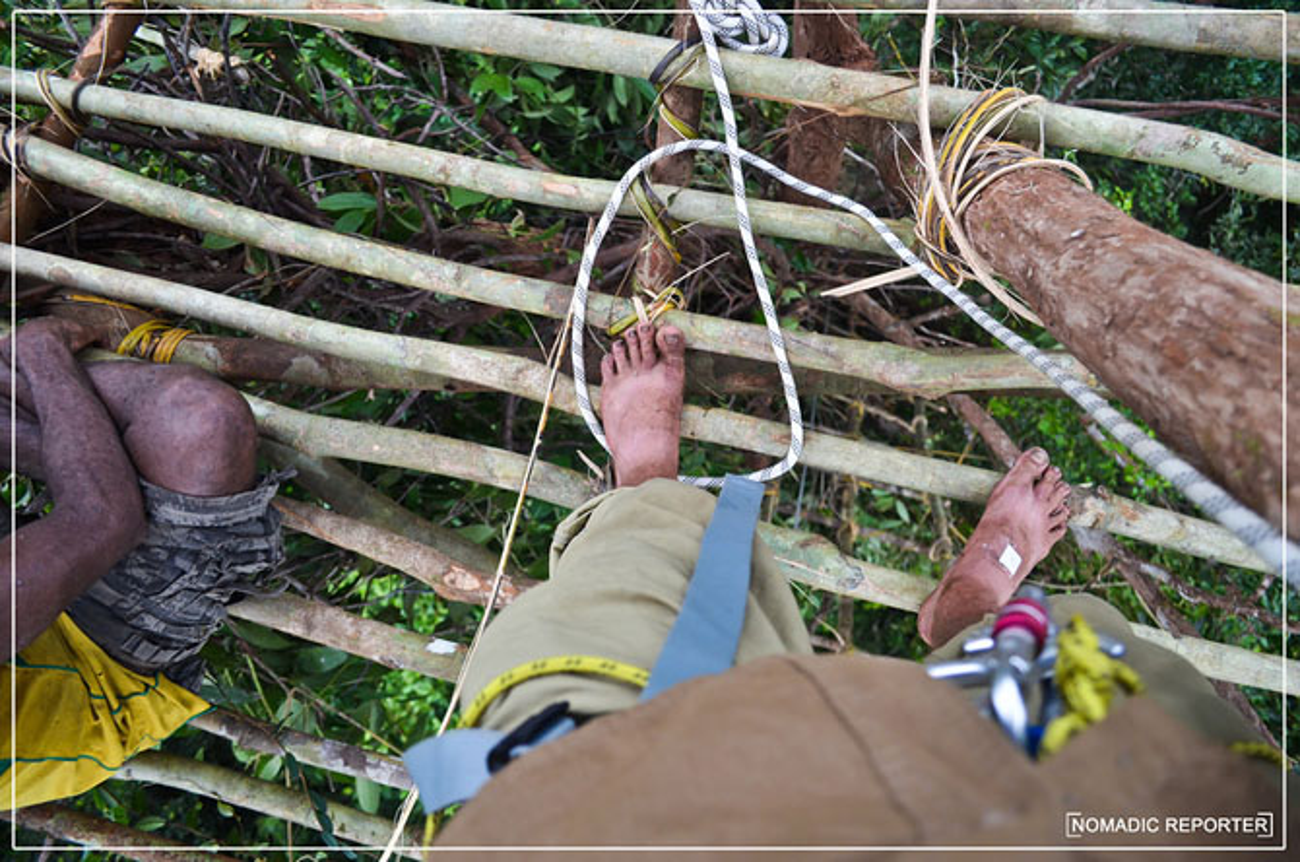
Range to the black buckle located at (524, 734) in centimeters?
67.9 cm

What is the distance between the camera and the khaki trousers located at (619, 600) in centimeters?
80.4 cm

